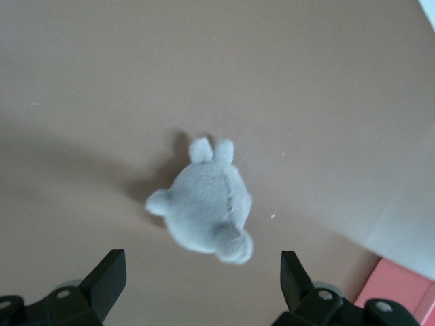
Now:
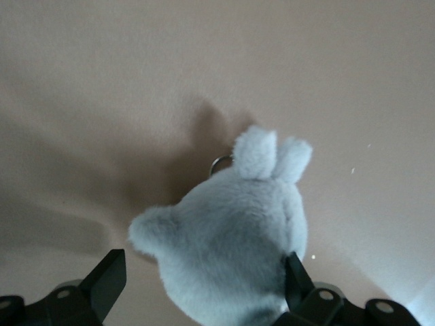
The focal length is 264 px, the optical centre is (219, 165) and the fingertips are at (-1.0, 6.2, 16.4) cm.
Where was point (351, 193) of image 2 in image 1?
[287, 168]
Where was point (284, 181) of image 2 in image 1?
[222, 162]
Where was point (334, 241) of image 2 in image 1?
[286, 203]
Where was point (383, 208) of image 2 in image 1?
[316, 174]
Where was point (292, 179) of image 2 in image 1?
[227, 161]
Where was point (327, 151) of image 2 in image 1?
[262, 145]
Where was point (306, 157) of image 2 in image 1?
[230, 146]
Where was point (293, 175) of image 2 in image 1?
[226, 158]
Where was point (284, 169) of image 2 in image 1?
[220, 155]
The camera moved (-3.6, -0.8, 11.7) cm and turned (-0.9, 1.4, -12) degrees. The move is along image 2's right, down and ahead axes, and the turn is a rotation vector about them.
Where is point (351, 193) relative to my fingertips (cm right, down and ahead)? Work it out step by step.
Same point in image 1: (287, 168)
Lens distortion: small
Corrected for the turn = (287, 168) rotated by (0.9, -1.4, 12) degrees = (279, 177)
Disparity in x = 279 − 351 = -72 px
Pixels from centre = 279 − 219 = 60 px
Depth = (focal length × move right − pixels from centre × move ahead) / disparity = (264 × (-3.6) − 60 × 11.7) / (-72) = (-950.4 − 702) / (-72) = -1652.4 / (-72) = 23.0 cm
Right of the camera = (x − centre x) × depth / focal length = (351 − 219) × 23.0 / 264 = 11.5 cm
Down from the camera = (y − centre y) × depth / focal length = (193 − 165) × 23.0 / 264 = 2.4 cm
Offset = (right, down, depth) − fingertips = (11.5, 2.4, 23.0) − (-1.0, 6.2, 16.4) = (12.5, -3.8, 6.6) cm
Between the fingers? no
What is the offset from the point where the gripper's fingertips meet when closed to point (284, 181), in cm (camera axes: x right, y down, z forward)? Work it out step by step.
Same point in image 1: (222, 162)
Lens distortion: small
Corrected for the turn = (222, 162) rotated by (0.9, -1.4, 12) degrees = (217, 158)
Disparity in x = 217 − 284 = -67 px
Pixels from centre = 217 − 219 = -2 px
Depth = (focal length × move right − pixels from centre × move ahead) / disparity = (264 × (-3.6) − (-2) × 11.7) / (-67) = (-950.4 − (-23.4)) / (-67) = -927 / (-67) = 13.8 cm
Right of the camera = (x − centre x) × depth / focal length = (284 − 219) × 13.8 / 264 = 3.4 cm
Down from the camera = (y − centre y) × depth / focal length = (181 − 165) × 13.8 / 264 = 0.8 cm
Offset = (right, down, depth) − fingertips = (3.4, 0.8, 13.8) − (-1.0, 6.2, 16.4) = (4.4, -5.4, -2.6) cm
Between the fingers? no
